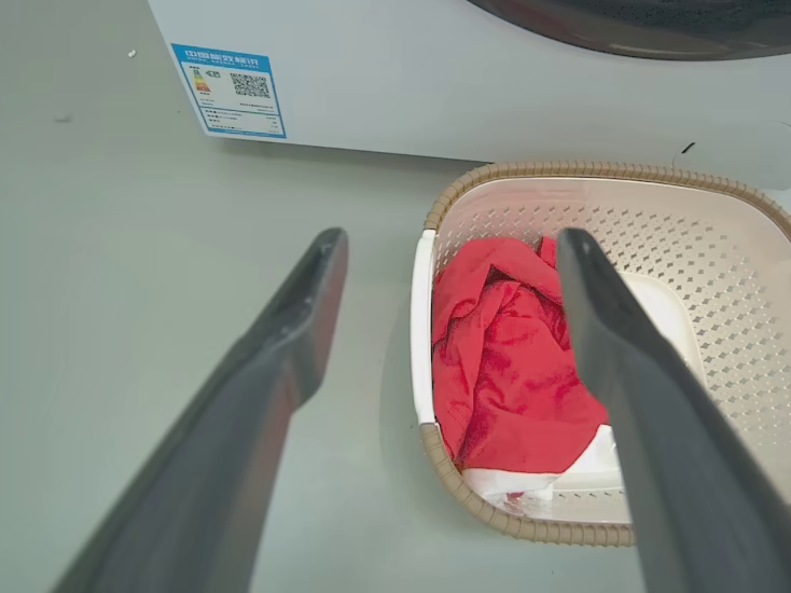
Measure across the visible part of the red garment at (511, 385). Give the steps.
Physical size ≈ 16.0 cm
Edge pixels: (469, 241), (538, 473)
Apparent size = √((538 − 469)² + (473 − 241)²) = 242 px
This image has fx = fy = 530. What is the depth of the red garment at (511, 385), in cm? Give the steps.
Depth = focal length × physical size / apparent size = 530 × 16.0 / 242 = 35.0 cm
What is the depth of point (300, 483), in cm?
38.6
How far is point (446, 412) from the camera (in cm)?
33.1
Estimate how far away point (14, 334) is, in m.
0.402
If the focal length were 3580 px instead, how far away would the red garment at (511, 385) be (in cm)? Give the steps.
Depth = focal length × physical size / apparent size = 3580 × 16.0 / 242 = 236.7 cm
